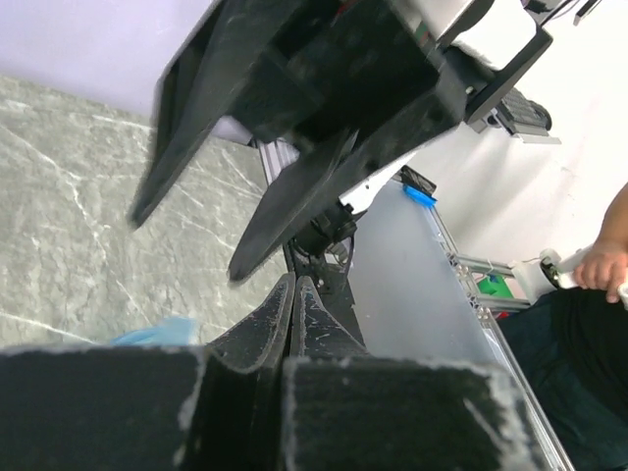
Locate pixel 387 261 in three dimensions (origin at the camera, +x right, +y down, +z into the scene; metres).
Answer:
(0.161, 0.051, 0.833)

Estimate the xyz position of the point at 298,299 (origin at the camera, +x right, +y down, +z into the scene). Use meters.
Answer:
(-0.004, 0.018, 0.114)

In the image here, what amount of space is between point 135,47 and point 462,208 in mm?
1175

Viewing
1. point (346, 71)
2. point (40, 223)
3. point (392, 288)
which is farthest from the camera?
point (392, 288)

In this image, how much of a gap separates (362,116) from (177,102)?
3.15 inches

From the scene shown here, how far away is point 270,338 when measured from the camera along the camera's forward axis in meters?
0.086

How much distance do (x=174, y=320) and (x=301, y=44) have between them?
1.391 ft

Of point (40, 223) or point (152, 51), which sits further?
point (152, 51)

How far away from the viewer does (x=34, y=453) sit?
2.9 cm

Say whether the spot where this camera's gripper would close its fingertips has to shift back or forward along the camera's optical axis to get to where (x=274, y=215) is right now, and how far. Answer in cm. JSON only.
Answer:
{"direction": "forward", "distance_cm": 2.6}

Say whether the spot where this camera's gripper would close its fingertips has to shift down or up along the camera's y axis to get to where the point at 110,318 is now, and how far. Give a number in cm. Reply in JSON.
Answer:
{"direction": "down", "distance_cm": 7.7}

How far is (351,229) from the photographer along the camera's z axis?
2.008 feet

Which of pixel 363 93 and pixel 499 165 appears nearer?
pixel 363 93

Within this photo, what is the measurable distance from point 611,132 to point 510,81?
114.1cm

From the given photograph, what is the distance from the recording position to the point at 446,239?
104.6 cm

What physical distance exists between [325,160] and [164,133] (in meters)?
0.069

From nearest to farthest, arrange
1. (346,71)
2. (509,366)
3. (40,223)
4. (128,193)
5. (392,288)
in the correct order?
(346,71), (40,223), (128,193), (392,288), (509,366)

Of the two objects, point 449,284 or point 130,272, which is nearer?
point 130,272

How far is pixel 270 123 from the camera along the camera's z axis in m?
0.184

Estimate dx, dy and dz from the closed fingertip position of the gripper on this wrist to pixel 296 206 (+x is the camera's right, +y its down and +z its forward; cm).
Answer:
(-0.1, -3.1, 1.4)

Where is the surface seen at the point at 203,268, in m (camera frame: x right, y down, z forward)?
(-0.160, 0.045, 0.564)

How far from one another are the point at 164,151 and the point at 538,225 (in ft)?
5.884

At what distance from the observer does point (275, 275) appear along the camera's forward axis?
0.633 meters

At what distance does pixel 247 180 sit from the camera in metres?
0.737

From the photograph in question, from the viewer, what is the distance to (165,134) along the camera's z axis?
16.0 cm

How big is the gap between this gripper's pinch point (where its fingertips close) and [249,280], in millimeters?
460

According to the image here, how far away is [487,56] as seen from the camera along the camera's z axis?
1.292ft
